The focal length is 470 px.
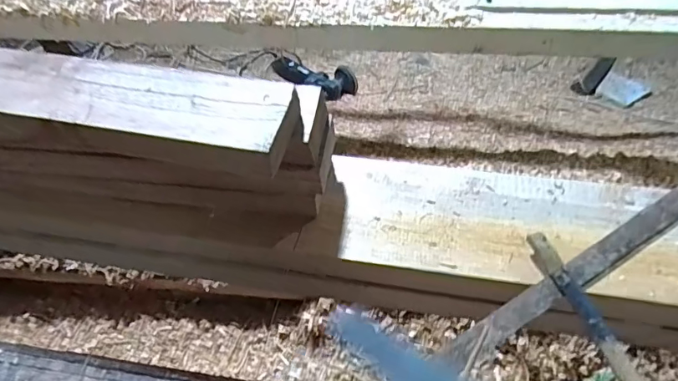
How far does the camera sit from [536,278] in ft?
1.229

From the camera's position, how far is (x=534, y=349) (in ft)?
2.218

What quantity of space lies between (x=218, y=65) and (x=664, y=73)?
4.606ft

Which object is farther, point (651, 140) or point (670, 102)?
point (670, 102)

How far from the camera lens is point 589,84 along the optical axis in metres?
1.366

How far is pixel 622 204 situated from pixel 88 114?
448mm

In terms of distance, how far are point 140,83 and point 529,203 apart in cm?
34.7

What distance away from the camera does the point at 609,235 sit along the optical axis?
391mm

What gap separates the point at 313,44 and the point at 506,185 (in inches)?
50.75

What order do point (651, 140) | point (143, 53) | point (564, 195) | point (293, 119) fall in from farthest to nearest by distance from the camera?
1. point (143, 53)
2. point (651, 140)
3. point (564, 195)
4. point (293, 119)

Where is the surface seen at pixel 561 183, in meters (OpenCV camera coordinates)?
(0.205, -0.007, 0.432)

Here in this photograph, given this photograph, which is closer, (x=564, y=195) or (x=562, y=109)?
(x=564, y=195)

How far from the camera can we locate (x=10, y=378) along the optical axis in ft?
1.244

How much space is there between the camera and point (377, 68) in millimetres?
1533

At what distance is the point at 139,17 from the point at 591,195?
696 millimetres

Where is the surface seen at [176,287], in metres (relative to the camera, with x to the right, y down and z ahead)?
(-0.264, 0.157, 0.765)

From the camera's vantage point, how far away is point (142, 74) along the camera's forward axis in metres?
0.370

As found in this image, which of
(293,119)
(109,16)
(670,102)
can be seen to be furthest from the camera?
(670,102)

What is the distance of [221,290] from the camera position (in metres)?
0.745

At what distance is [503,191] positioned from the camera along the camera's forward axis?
1.420 feet

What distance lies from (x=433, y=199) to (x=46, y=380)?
357 mm

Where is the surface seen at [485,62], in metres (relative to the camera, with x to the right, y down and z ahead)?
(0.468, -0.410, 1.497)

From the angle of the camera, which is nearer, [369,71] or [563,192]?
[563,192]
